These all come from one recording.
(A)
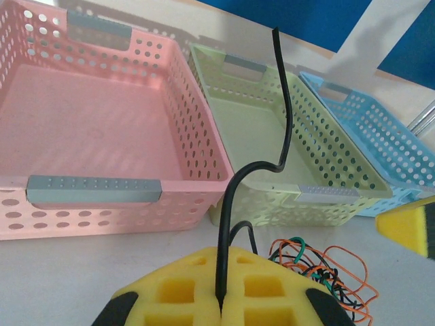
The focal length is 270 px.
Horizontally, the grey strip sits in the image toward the left.
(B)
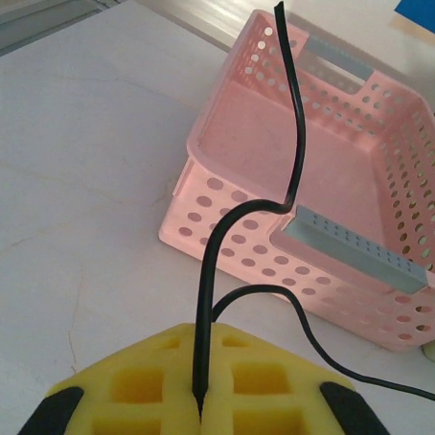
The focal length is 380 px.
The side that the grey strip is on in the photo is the right.
